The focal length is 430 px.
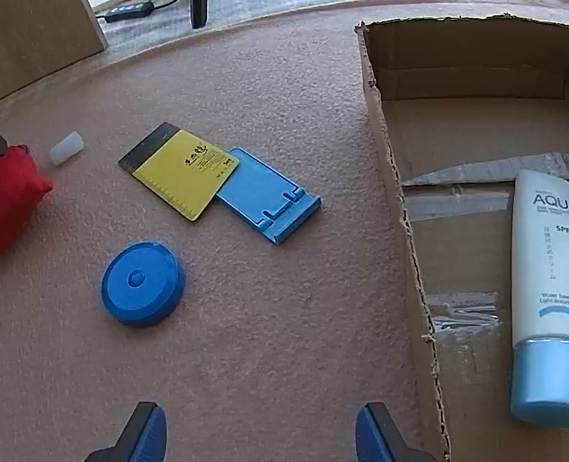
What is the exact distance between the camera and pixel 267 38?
0.363 metres

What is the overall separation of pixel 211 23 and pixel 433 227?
0.320m

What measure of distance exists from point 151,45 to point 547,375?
17.14 inches

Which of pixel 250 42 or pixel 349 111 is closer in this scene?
pixel 349 111

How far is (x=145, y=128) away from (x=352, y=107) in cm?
16.0

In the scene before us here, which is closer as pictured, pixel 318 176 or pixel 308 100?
pixel 318 176

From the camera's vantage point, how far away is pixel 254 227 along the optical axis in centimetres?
25.0

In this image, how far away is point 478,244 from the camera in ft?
0.712

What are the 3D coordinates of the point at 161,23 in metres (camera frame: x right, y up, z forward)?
(-0.132, 0.239, 0.433)

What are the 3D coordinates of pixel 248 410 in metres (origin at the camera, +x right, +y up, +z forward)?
(-0.017, -0.086, 0.195)

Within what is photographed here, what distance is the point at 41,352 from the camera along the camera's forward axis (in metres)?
0.234

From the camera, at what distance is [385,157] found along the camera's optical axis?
19.2 cm

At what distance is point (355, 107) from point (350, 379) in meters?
0.186

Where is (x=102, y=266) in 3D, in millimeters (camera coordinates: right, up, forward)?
(-116, -21, 259)

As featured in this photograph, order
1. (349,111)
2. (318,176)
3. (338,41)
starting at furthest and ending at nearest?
(338,41)
(349,111)
(318,176)

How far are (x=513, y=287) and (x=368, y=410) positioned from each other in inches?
4.63

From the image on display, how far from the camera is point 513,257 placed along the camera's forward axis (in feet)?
0.634

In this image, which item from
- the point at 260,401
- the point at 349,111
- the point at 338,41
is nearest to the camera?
the point at 260,401

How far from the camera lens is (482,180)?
238 millimetres

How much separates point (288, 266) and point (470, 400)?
11.8 centimetres

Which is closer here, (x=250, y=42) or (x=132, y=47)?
(x=250, y=42)

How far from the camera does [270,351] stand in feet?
0.688

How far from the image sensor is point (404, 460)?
8.2cm
